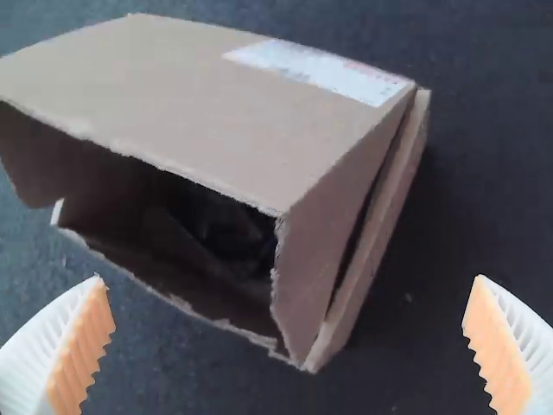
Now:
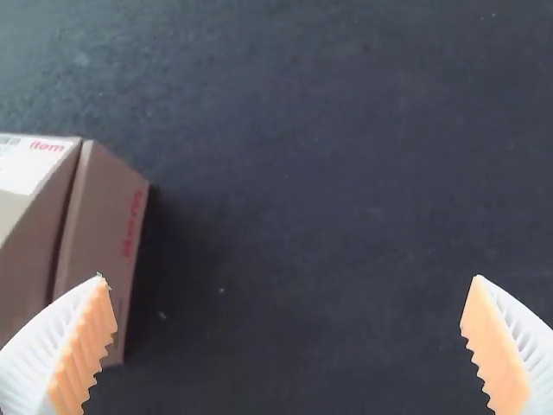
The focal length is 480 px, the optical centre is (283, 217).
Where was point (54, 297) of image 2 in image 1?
[342, 287]
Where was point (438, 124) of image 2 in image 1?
out of view
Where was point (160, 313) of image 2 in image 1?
[406, 295]
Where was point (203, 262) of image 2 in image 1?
[463, 251]
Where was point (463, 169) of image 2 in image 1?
out of view
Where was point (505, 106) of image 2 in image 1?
out of view
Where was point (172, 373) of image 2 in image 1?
[403, 360]
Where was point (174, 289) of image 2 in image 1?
[426, 273]
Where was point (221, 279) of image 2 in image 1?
[477, 272]
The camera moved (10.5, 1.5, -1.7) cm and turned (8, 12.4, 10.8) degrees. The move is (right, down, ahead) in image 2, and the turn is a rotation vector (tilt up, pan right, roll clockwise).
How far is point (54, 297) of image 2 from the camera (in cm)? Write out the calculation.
In image 1: (342, 287)
Lens distortion: too large to triangulate
Depth by eye: about 21.1 cm
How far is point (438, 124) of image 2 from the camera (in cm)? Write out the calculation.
In image 1: out of view, so can't triangulate
Depth by eye: about 30.6 cm
